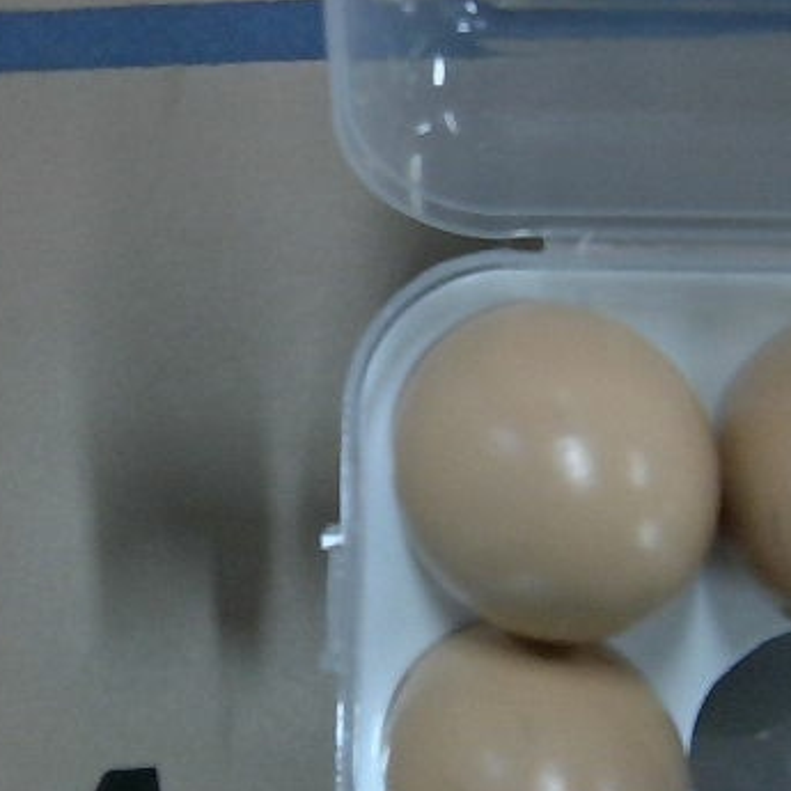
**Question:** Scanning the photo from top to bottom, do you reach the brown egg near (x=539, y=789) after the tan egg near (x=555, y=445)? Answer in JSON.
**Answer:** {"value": "yes"}

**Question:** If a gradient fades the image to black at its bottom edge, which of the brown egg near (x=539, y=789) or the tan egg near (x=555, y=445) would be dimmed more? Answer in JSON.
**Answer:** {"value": "the brown egg"}

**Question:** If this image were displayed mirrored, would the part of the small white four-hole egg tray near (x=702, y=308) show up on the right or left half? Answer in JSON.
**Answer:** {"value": "left"}

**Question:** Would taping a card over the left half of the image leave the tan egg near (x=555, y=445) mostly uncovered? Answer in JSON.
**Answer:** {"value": "yes"}

